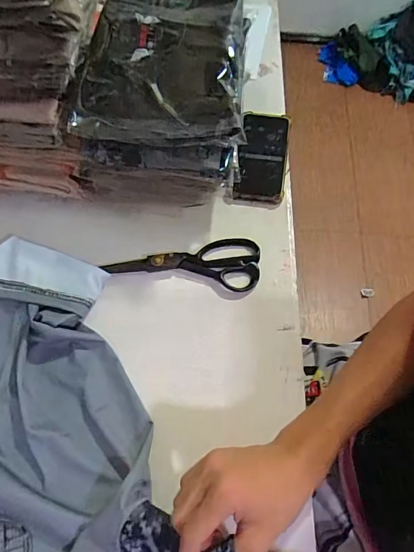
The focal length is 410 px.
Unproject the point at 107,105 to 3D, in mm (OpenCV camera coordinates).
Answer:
(-110, -190, 464)

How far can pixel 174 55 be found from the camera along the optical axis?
468 mm

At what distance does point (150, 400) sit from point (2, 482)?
0.161 meters

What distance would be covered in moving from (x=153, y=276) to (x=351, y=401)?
0.281 m

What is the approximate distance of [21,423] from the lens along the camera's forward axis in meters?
0.447

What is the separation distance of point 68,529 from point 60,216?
0.376 meters

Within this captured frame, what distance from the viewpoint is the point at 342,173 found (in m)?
1.711

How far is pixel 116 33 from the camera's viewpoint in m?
0.499

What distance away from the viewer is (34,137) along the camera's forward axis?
1.644 feet

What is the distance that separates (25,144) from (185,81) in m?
0.212

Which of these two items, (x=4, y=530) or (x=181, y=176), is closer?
(x=4, y=530)

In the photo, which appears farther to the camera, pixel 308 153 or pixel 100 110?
pixel 308 153

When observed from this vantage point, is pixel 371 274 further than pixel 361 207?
No

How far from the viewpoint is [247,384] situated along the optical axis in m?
0.479

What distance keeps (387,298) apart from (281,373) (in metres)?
1.147

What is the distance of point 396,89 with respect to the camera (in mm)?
1754

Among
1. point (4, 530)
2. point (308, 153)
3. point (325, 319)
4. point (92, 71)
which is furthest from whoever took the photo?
point (308, 153)

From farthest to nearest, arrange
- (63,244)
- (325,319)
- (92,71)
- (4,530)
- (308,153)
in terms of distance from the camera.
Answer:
(308,153), (325,319), (63,244), (92,71), (4,530)

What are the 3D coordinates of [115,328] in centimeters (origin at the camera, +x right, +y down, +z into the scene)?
(-10.9, 6.3, 50.3)

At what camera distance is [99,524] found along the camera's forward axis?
0.379 m

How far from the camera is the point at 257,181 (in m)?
0.581

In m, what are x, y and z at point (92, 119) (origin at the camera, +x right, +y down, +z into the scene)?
(-0.124, -0.170, 0.454)

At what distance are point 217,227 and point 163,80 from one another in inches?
7.51
